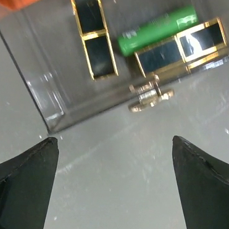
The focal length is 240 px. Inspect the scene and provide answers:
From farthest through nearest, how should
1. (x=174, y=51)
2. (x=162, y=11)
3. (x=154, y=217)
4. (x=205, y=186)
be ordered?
1. (x=154, y=217)
2. (x=162, y=11)
3. (x=174, y=51)
4. (x=205, y=186)

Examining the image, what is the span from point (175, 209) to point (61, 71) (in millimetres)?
187

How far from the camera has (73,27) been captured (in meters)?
0.222

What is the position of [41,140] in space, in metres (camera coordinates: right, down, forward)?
(-0.075, 0.026, 0.244)

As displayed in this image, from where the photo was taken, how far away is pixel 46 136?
0.799 feet

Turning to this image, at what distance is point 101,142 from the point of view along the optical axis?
0.804 feet

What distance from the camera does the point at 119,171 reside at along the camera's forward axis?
0.825 ft

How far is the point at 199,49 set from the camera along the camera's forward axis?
19.9 centimetres

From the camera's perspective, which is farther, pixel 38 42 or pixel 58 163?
pixel 58 163

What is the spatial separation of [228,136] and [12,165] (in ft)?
0.703

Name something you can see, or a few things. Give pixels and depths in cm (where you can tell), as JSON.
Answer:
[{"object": "smoky clear plastic drawer", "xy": [32, 62]}, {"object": "bright green stick", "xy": [155, 28], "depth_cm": 19.8}]

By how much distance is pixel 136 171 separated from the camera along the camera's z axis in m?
0.252

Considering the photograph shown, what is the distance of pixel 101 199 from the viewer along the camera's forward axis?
0.258 m

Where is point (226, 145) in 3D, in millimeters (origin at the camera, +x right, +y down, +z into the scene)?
(114, 31, 246)

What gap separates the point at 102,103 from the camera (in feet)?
0.775

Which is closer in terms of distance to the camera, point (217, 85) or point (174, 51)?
point (174, 51)

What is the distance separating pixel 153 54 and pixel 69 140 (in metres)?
0.118

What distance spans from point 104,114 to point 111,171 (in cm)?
6.1
